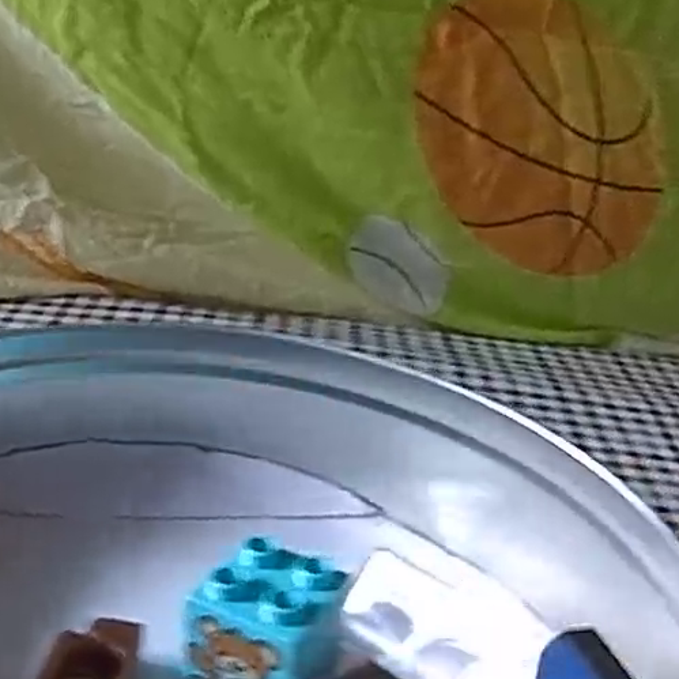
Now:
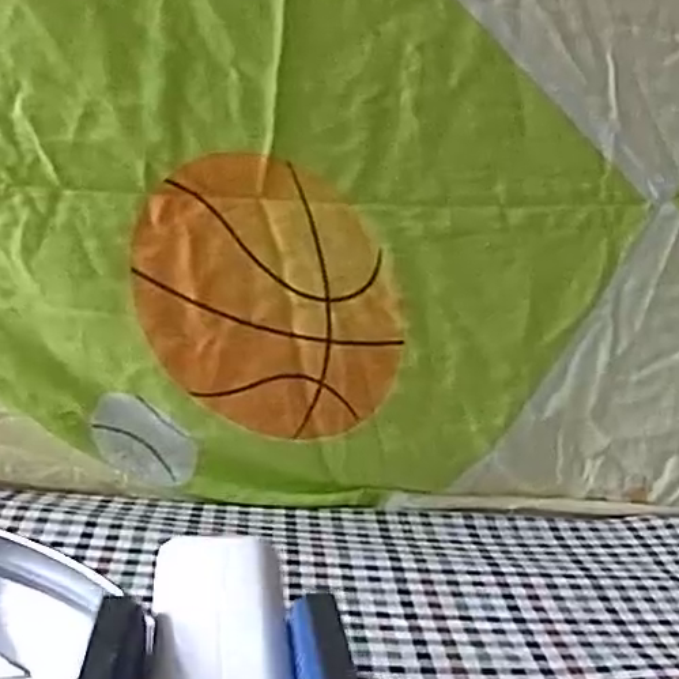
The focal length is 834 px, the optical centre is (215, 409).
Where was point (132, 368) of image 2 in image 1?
[406, 192]
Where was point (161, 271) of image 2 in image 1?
[444, 97]
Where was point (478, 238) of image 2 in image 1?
out of view
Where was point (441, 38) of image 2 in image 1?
out of view
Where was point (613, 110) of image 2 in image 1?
out of view
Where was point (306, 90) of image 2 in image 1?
out of view
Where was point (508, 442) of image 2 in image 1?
out of view
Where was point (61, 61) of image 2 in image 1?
out of view
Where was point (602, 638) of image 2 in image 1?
out of view
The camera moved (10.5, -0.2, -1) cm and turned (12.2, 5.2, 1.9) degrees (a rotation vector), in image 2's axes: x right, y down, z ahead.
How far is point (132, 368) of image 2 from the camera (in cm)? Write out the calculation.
Match in image 1: (406, 192)
Lens distortion: too large to triangulate
Depth by eye ~ 46.3 cm
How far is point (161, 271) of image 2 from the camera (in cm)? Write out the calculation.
Match in image 1: (444, 97)
Lens distortion: too large to triangulate
Depth by eye ~ 44.1 cm
